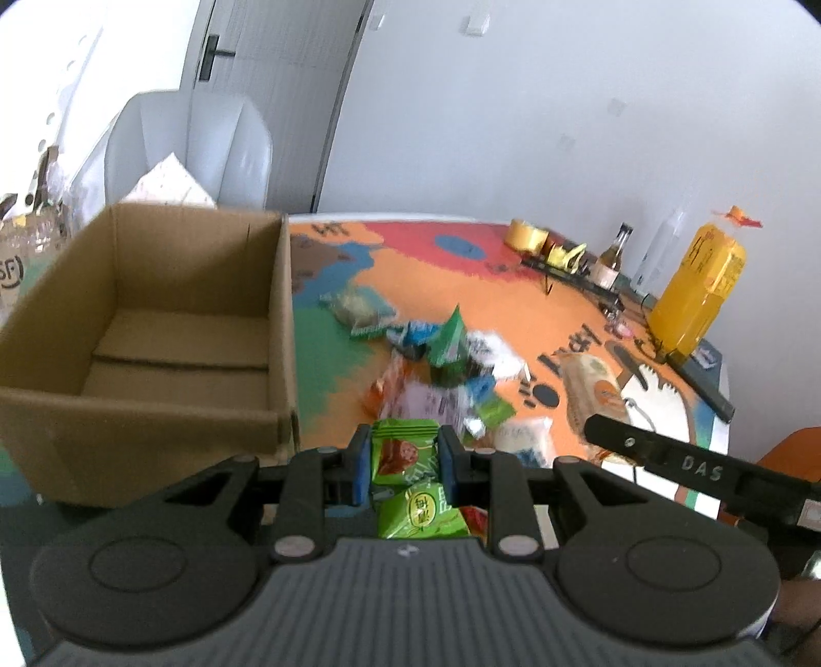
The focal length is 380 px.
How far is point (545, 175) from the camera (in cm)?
105.4
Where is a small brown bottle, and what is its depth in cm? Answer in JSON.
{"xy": [610, 259], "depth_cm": 65.9}
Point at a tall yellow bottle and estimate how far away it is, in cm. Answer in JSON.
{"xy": [700, 295], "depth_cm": 51.2}
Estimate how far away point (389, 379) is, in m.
0.276
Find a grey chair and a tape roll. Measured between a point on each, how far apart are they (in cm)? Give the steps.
Grey chair: pixel (190, 154), depth ≈ 82.5 cm
Tape roll: pixel (525, 236), depth ≈ 70.0 cm
Gap in the image plane ≈ 87.4 cm
Depth gap = 82.5 - 70.0 = 12.5 cm
Total distance = √(gap in the image plane² + depth gap²) = √(87.4² + 12.5²) = 88.3 cm
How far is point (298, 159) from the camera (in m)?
1.858
